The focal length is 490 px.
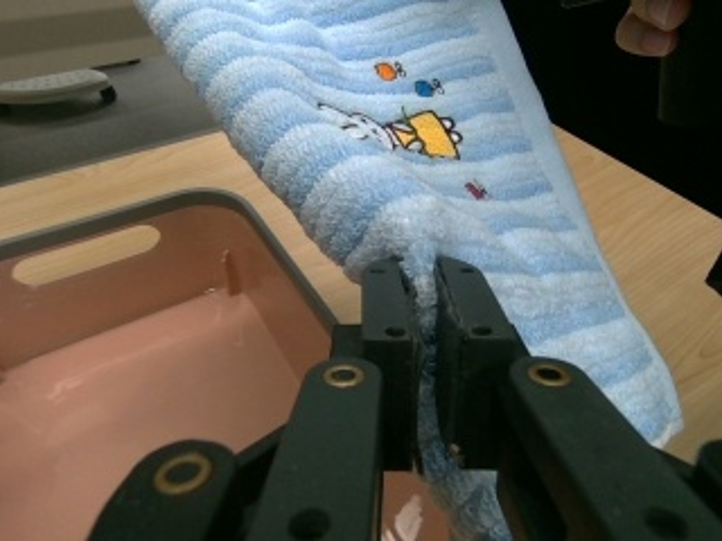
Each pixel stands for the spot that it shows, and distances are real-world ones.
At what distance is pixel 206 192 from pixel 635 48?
9.65 inches

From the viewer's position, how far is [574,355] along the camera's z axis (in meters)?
0.136

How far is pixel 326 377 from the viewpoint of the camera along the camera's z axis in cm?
6.9

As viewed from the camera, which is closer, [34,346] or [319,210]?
[319,210]

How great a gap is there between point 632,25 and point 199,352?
11.81 inches

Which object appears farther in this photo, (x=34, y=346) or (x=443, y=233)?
(x=34, y=346)

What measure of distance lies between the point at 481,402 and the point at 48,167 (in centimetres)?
169.0

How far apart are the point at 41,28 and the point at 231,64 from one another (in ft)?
4.412

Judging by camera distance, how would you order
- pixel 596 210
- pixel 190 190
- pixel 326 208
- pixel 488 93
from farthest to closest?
1. pixel 596 210
2. pixel 190 190
3. pixel 488 93
4. pixel 326 208

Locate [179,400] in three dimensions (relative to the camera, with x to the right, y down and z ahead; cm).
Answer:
(-11.3, 8.1, 30.5)

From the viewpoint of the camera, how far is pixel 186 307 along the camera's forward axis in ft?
1.171

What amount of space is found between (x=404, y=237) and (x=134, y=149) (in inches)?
64.30

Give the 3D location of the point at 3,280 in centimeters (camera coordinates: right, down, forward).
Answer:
(-20.8, 0.6, 28.6)

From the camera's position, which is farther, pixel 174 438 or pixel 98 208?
pixel 98 208

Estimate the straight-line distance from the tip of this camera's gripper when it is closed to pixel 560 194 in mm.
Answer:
88

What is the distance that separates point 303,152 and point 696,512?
10.1 cm

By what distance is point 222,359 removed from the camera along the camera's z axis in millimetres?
328

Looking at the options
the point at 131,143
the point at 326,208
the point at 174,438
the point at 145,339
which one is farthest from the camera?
the point at 131,143

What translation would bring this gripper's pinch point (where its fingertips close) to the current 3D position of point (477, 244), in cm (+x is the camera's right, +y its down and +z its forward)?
(1.9, -1.4, 1.5)

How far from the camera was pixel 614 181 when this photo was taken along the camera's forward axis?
507 mm

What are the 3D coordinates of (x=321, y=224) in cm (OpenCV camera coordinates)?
(-0.9, -1.1, 11.8)

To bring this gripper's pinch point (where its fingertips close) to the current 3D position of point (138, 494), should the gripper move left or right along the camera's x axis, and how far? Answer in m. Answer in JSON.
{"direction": "left", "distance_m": 0.035}

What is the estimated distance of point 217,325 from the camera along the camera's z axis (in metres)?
0.347

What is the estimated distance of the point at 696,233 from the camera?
452 mm

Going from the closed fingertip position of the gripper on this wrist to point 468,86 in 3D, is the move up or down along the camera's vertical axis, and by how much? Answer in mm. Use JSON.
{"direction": "up", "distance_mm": 76}

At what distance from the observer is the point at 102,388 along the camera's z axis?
308mm

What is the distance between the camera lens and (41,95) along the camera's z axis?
159.9cm
